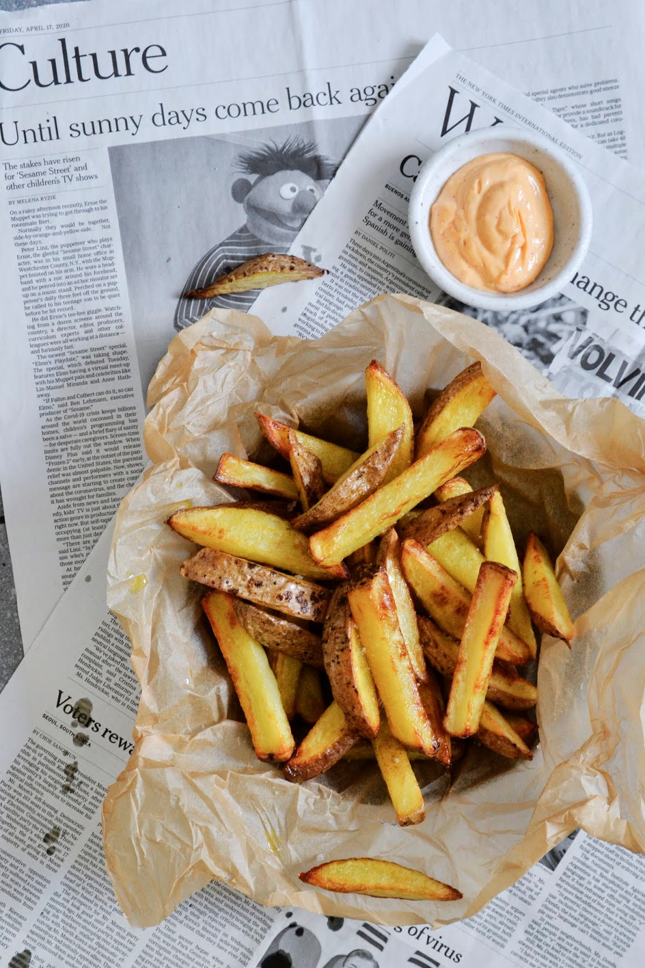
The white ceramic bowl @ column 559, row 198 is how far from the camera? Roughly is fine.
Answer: 593 mm.
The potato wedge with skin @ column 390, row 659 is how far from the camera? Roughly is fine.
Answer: 501 mm.
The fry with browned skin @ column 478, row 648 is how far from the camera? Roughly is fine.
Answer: 498 mm.
